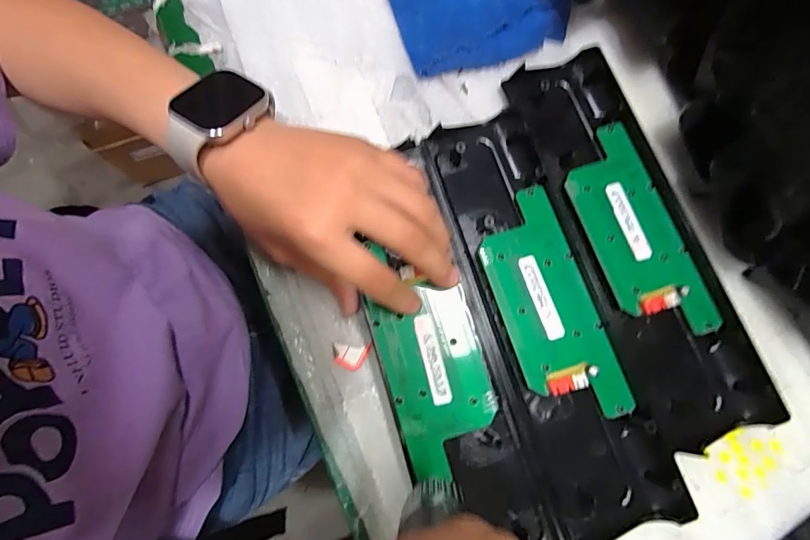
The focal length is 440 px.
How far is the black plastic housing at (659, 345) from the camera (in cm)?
27.0
